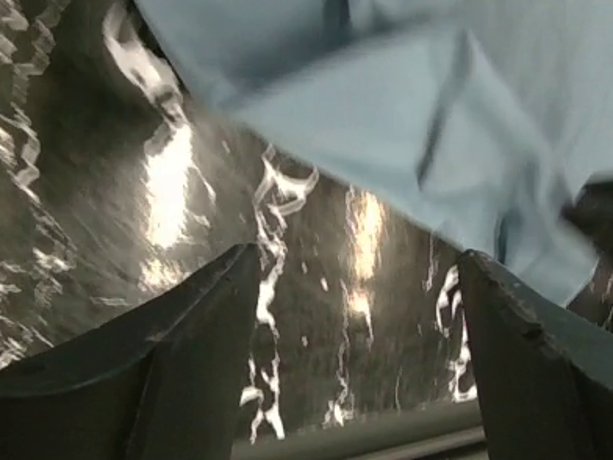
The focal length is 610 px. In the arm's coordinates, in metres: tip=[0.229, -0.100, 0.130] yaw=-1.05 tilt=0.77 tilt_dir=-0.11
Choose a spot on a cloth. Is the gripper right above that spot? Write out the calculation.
Cloth: at (477, 10)
Spot straight below the gripper: (214, 160)
Error right in the picture ≈ 0.131 m
Error up in the picture ≈ 0.061 m
Picture right, in the arm's axes = (cos(yaw), sin(yaw)) = (cos(-1.05), sin(-1.05)) = (0.498, -0.867)
Picture up, in the arm's axes = (-sin(yaw), cos(yaw)) = (0.867, 0.498)
Move = error right × picture right + error up × picture up = 0.131 × (0.498, -0.867) + 0.061 × (0.867, 0.498) = (0.118, -0.083) m
Goal = tip + move = (0.229, -0.100) + (0.118, -0.083) = (0.347, -0.183) m
Length of the move = √(0.118² + (-0.083)²) = 0.144 m
Lined up (within 0.02 m)? 0.144 ≥ 0.02, so no
